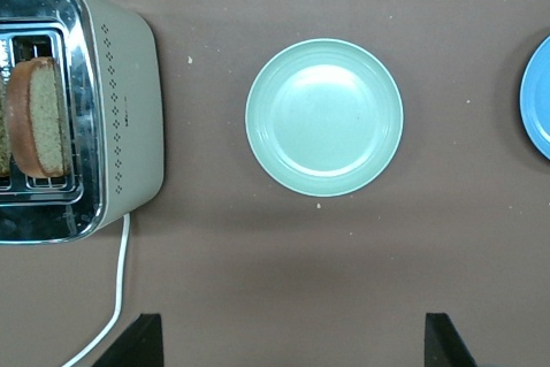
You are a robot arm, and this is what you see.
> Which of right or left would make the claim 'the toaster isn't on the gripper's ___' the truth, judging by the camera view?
right
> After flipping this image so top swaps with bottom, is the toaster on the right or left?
left
